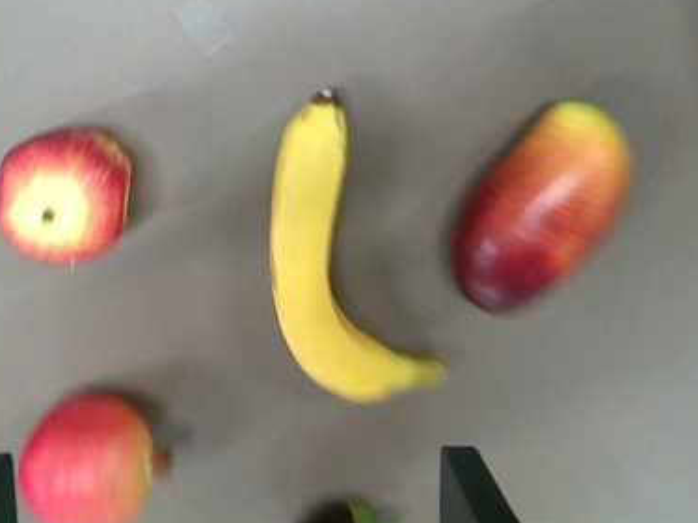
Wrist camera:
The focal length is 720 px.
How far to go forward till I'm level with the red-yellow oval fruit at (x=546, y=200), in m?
0.200 m.
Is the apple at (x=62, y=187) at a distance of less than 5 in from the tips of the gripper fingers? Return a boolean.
false
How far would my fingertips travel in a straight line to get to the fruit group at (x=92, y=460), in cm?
I'd put it at 26.3 cm.
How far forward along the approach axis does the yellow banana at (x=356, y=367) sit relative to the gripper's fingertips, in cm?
About 24.7 cm.
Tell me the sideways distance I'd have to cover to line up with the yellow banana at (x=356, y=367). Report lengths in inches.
It's 2.2 in right.
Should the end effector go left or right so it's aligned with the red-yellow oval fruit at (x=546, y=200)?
That's right.
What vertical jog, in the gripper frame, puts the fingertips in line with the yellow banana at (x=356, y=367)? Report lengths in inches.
The gripper's vertical error to the yellow banana at (x=356, y=367), expressed in its own frame, is 2.3 in down.
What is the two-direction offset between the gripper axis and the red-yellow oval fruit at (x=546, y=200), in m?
Move the gripper 0.144 m right and 0.042 m up.
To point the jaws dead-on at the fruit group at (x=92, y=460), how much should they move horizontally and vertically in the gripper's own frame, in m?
The sideways and vertical offset from the gripper's axis to the fruit group at (x=92, y=460) is 0.092 m left and 0.104 m down.
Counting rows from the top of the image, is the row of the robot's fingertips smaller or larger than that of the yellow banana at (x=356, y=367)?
The row number is larger for the robot's fingertips.
